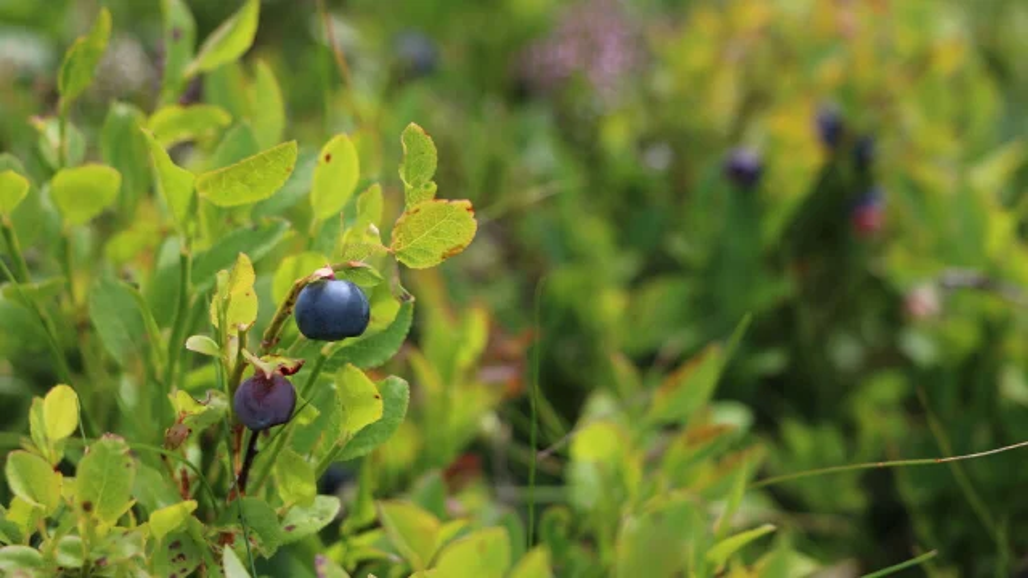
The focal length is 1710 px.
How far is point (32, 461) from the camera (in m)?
0.172
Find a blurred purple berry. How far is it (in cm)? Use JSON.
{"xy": [264, 402], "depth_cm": 17.1}
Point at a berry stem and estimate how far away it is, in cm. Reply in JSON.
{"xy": [248, 463], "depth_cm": 18.4}
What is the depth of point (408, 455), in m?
0.247
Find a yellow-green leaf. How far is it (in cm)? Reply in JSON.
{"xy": [249, 177], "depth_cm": 18.4}
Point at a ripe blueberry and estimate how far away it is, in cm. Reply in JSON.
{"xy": [331, 310], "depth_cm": 16.9}
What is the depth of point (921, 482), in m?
0.275
